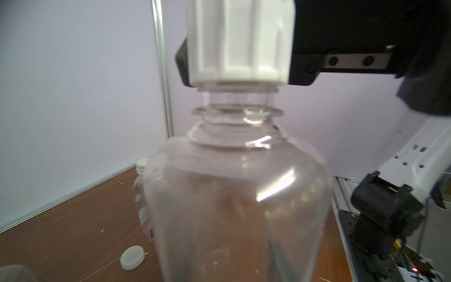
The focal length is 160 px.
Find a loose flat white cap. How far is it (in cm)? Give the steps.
Location: (132, 256)
Edges: (126, 249), (138, 266)
Apparent span = √((138 − 126)² + (266 − 249)²) = 21 px
True span ≈ 4.2 cm
Distance from the camera = focal length × true span ÷ apparent span = 160 × 4.2 ÷ 21 = 32.0 cm
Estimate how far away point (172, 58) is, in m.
0.633
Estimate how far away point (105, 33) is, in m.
0.471
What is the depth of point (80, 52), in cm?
42.9
